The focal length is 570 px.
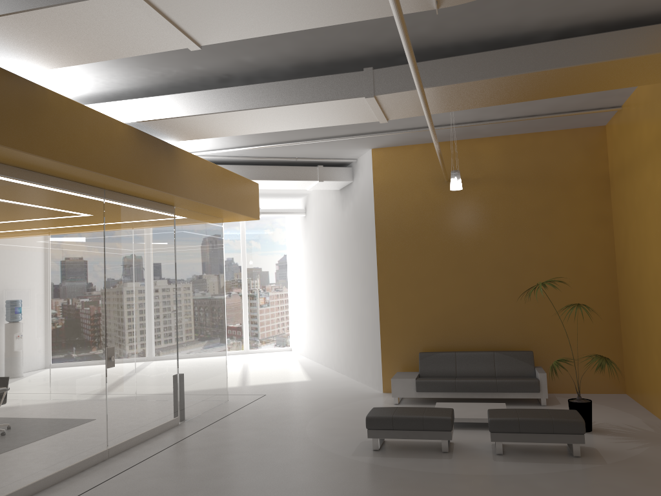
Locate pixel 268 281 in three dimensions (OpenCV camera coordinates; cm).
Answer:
(-197, 107, 1811)

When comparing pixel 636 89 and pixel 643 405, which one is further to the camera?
pixel 643 405

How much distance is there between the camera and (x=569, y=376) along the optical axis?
9642mm

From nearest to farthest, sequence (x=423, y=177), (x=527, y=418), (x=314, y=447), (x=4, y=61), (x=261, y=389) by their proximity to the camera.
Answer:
(x=4, y=61)
(x=527, y=418)
(x=314, y=447)
(x=423, y=177)
(x=261, y=389)

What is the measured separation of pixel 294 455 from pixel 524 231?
569 cm

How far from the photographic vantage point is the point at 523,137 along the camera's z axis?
10052 mm

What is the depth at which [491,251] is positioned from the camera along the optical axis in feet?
33.0

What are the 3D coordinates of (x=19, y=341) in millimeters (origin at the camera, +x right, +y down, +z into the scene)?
(-3089, 932, 5678)

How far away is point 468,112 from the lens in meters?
8.64

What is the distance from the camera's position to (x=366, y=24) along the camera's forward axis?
221 inches

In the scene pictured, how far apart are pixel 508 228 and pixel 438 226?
121 cm

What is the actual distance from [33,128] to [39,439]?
313 cm

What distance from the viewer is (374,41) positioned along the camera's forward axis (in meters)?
6.01

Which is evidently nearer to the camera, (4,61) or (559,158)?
(4,61)

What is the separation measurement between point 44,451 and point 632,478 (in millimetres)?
5874

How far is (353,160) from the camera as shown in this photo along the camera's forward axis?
37.8ft

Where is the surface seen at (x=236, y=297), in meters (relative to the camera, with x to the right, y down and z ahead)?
(-2.92, 1.54, 17.81)

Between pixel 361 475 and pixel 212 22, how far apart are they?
4.54 metres

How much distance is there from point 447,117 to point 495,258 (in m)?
2.70

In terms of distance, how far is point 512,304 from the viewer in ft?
32.6

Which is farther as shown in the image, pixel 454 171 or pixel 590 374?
pixel 590 374

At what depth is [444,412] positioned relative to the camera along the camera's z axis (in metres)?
6.78

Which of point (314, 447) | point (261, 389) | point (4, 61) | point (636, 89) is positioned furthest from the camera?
point (261, 389)
